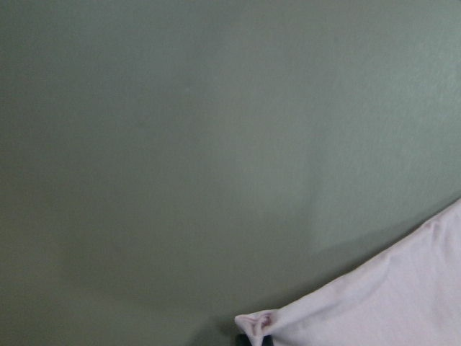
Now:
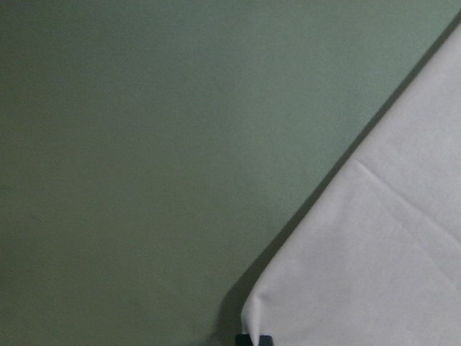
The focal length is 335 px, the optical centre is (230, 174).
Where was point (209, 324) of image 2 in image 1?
out of view
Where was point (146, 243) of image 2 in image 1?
out of view
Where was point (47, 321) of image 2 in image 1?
out of view
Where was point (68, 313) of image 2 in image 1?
out of view
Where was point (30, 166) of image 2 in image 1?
out of view
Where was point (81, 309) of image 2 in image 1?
out of view
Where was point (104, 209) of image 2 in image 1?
out of view
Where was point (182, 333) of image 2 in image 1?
out of view
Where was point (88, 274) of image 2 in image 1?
out of view
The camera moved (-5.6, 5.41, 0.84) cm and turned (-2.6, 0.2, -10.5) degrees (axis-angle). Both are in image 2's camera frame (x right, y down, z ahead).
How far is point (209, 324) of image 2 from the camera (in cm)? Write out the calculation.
In image 1: out of view, so can't triangulate
Estimated depth ≈ 16.0 cm
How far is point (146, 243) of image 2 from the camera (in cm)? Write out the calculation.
In image 1: out of view, so can't triangulate
Estimated depth ≈ 16.1 cm
